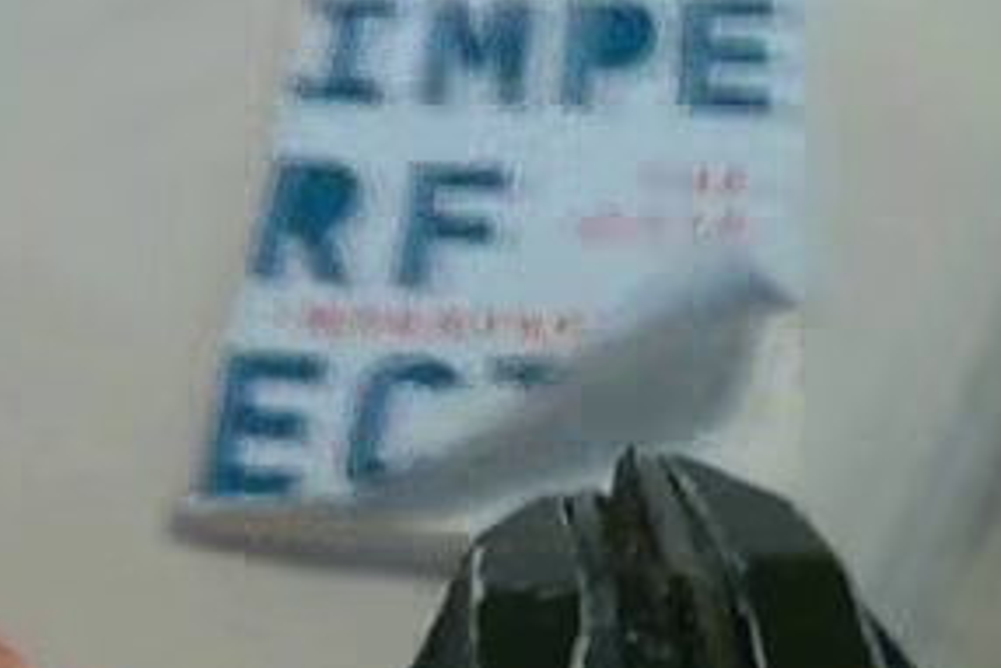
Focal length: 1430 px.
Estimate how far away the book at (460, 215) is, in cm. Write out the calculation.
Physical size ≈ 13.4 cm
Edge pixels: (259, 209), (801, 226)
Apparent size = √((801 − 259)² + (226 − 209)²) = 542 px
Depth = focal length × physical size ÷ apparent size = 1430 × 13.4 ÷ 542 = 35.4 cm
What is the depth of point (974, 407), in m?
0.346
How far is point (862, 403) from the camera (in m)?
0.340
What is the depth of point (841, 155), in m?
0.375
